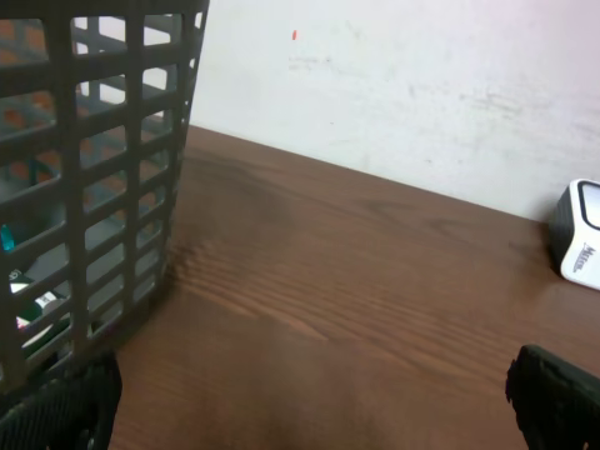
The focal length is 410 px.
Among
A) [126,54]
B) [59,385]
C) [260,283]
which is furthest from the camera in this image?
[260,283]

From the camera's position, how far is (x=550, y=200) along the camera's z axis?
0.567 metres

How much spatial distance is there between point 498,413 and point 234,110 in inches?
20.93

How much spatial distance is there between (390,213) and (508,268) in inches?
6.09

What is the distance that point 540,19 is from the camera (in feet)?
1.555

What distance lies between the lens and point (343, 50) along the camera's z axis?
1.817 feet

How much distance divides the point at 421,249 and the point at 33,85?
16.20 inches

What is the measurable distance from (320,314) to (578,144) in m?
0.432

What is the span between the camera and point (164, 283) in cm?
35.3

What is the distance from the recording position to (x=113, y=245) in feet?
0.719

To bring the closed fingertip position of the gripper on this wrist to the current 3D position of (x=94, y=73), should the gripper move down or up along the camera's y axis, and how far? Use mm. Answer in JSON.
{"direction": "up", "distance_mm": 92}

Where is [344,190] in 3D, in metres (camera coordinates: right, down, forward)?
(0.062, -0.048, 0.563)

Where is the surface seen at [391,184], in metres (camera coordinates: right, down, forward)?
(0.138, -0.061, 0.606)

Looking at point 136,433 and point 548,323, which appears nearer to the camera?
point 136,433

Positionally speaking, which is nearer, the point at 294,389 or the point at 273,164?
the point at 294,389

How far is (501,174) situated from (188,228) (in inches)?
17.13

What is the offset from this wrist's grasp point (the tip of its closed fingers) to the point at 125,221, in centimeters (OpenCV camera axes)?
(-9.6, -3.6, 12.6)

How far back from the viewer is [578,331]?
389mm

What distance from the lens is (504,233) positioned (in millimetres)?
535

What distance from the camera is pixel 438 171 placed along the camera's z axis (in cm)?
59.2

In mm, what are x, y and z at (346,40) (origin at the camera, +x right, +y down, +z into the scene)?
(64, -250, 547)

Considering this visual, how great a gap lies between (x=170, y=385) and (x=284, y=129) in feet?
1.456

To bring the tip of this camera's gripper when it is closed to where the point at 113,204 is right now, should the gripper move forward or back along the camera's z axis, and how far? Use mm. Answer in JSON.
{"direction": "forward", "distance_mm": 109}

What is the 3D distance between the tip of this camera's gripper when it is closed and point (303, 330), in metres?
0.244

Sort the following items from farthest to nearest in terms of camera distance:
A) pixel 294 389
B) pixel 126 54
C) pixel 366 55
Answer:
1. pixel 366 55
2. pixel 294 389
3. pixel 126 54

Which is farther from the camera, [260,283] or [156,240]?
[260,283]

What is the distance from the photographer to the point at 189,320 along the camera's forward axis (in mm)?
322
